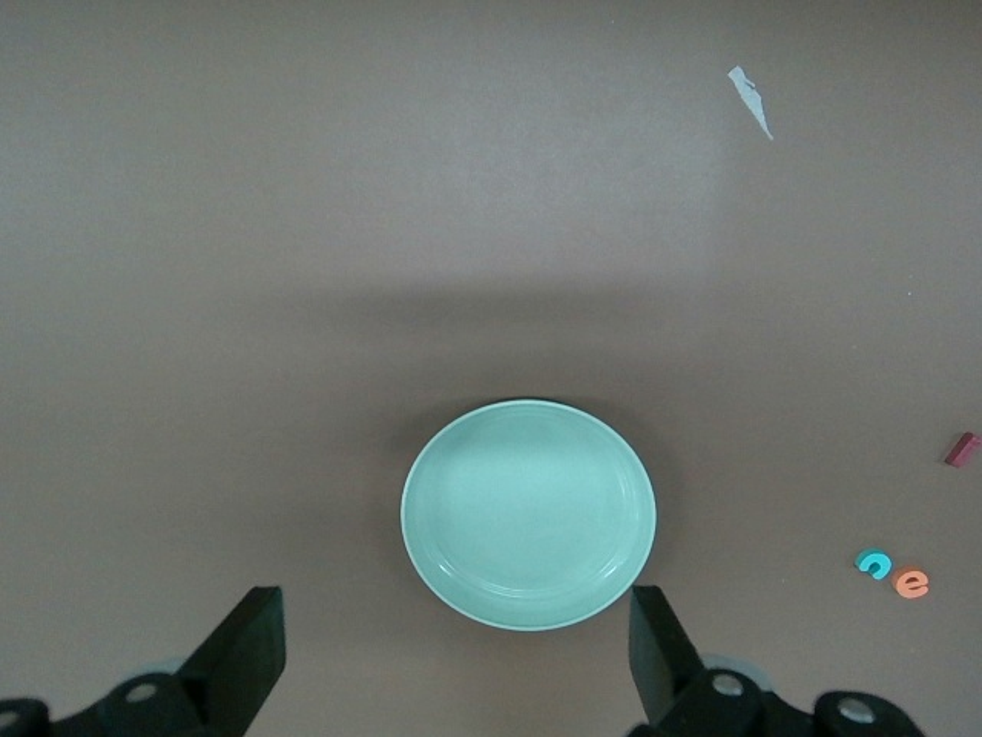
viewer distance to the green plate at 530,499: 19 inches.
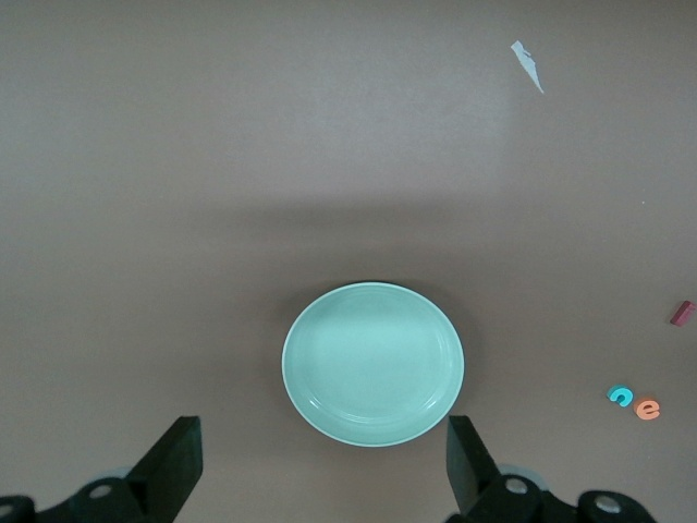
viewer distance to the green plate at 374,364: 19 inches.
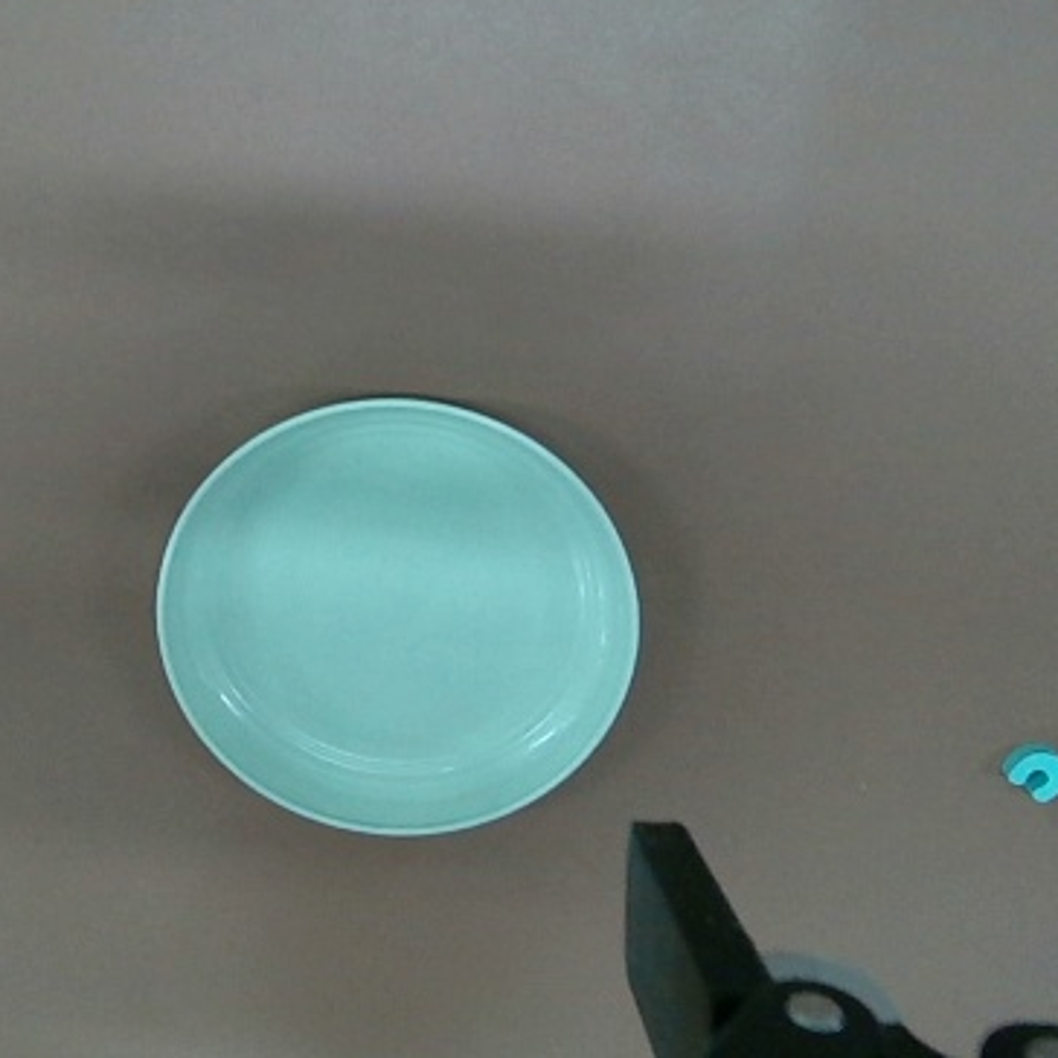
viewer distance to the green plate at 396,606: 19 inches.
